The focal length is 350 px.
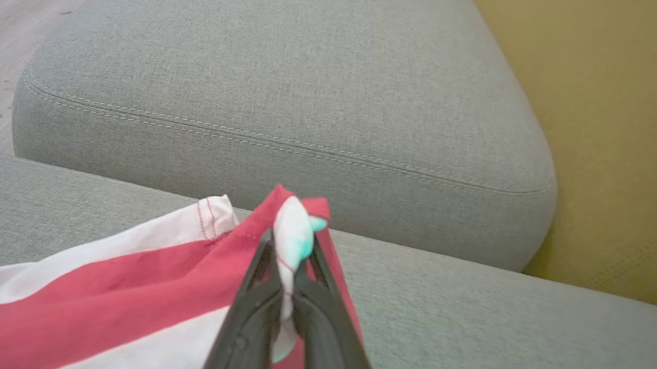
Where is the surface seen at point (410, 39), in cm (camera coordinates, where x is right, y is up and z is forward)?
(9.1, 16.3, 42.1)

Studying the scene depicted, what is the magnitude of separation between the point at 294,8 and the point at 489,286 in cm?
34.8

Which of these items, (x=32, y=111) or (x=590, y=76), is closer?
(x=32, y=111)

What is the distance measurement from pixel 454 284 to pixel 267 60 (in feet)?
0.834

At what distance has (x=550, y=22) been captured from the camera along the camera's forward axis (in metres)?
0.513

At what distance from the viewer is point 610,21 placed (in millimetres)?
417

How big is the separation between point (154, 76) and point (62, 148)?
4.14 inches

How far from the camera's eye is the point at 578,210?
39.1 centimetres

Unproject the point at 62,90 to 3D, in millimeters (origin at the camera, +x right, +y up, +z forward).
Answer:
(-234, 84, 288)

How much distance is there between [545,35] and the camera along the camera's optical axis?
515mm

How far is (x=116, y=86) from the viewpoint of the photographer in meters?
0.292

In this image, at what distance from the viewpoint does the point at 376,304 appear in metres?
0.178

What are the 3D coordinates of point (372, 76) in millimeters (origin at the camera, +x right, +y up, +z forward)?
(41, 103, 355)

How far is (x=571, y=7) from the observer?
1.582ft

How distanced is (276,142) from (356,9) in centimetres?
23.1

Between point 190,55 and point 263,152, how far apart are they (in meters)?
0.118

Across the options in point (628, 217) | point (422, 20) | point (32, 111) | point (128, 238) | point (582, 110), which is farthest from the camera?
point (422, 20)

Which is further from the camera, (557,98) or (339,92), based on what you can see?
(557,98)

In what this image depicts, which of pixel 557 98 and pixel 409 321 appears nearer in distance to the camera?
pixel 409 321

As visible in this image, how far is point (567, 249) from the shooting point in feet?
1.294

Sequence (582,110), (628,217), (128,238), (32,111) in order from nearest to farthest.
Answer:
(128,238) < (32,111) < (628,217) < (582,110)

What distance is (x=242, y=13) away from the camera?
1.241 feet

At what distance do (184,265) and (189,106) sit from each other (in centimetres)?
18.4
